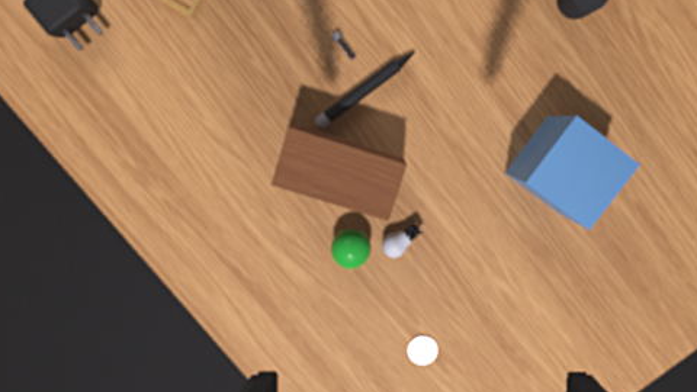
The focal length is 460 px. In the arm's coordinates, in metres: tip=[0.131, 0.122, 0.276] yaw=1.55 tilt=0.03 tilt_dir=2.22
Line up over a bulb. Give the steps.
Bulb: pixel (400, 240)
Where the gripper would land: (402, 241)
Gap right in the picture ≈ -0.002 m
Gap up in the picture ≈ 0.001 m
Picture right, in the arm's axes = (cos(yaw), sin(yaw)) = (cos(1.55), sin(1.55)) = (0.021, 1.000)
Picture up, in the arm's axes = (-sin(yaw), cos(yaw)) = (-1.000, 0.021)
Move = gap right × picture right + gap up × picture up = -0.002 × (0.021, 1.000) + 0.001 × (-1.000, 0.021) = (-0.001, -0.002) m
Target = tip + move = (0.131, 0.122) + (-0.001, -0.002) = (0.130, 0.120) m
Distance to move = √((-0.001)² + (-0.002)²) = 0.002 m
Lined up to begin with (within 0.02 m)? 0.002 < 0.02, so yes
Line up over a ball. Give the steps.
Ball: pixel (350, 248)
Where the gripper would land: (402, 241)
Gap right in the picture ≈ -0.039 m
Gap up in the picture ≈ -0.002 m
Picture right, in the arm's axes = (cos(yaw), sin(yaw)) = (cos(1.55), sin(1.55)) = (0.021, 1.000)
Picture up, in the arm's axes = (-sin(yaw), cos(yaw)) = (-1.000, 0.021)
Move = gap right × picture right + gap up × picture up = -0.039 × (0.021, 1.000) + (-0.002) × (-1.000, 0.021) = (0.001, -0.039) m
Target = tip + move = (0.131, 0.122) + (0.001, -0.039) = (0.132, 0.083) m
Distance to move = √(0.001² + (-0.039)²) = 0.039 m
Lined up to begin with (within 0.02 m)? 0.039 ≥ 0.02, so no
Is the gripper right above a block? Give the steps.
Block: pixel (339, 172)
Where the gripper would land: (402, 241)
Gap right in the picture ≈ -0.045 m
Gap up in the picture ≈ 0.058 m
Picture right, in the arm's axes = (cos(yaw), sin(yaw)) = (cos(1.55), sin(1.55)) = (0.021, 1.000)
Picture up, in the arm's axes = (-sin(yaw), cos(yaw)) = (-1.000, 0.021)
Move = gap right × picture right + gap up × picture up = -0.045 × (0.021, 1.000) + 0.058 × (-1.000, 0.021) = (-0.059, -0.044) m
Target = tip + move = (0.131, 0.122) + (-0.059, -0.044) = (0.072, 0.078) m
Distance to move = √((-0.059)² + (-0.044)²) = 0.074 m
Lined up (within 0.02 m)? 0.074 ≥ 0.02, so no
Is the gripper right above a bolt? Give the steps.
Bolt: pixel (343, 45)
Where the gripper would land: (402, 241)
Gap right in the picture ≈ -0.046 m
Gap up in the picture ≈ 0.150 m
Picture right, in the arm's axes = (cos(yaw), sin(yaw)) = (cos(1.55), sin(1.55)) = (0.021, 1.000)
Picture up, in the arm's axes = (-sin(yaw), cos(yaw)) = (-1.000, 0.021)
Move = gap right × picture right + gap up × picture up = -0.046 × (0.021, 1.000) + 0.150 × (-1.000, 0.021) = (-0.151, -0.043) m
Target = tip + move = (0.131, 0.122) + (-0.151, -0.043) = (-0.020, 0.079) m
Distance to move = √((-0.151)² + (-0.043)²) = 0.157 m
Lined up (within 0.02 m)? 0.157 ≥ 0.02, so no
